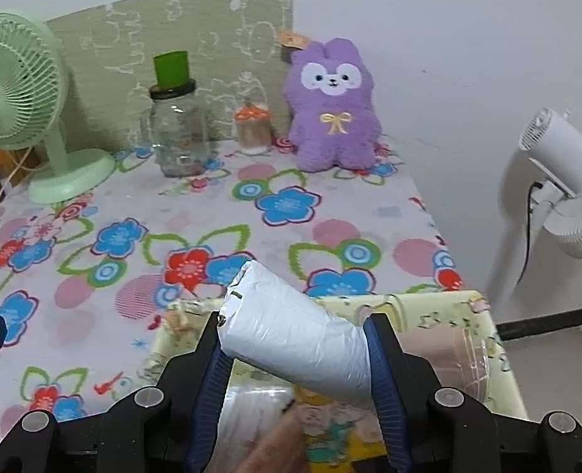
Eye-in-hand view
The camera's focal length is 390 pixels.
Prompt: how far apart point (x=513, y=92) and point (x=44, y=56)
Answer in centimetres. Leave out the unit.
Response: 79.0

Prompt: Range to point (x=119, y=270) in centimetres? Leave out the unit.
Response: 40.5

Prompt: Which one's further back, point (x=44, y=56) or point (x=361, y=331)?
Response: point (x=44, y=56)

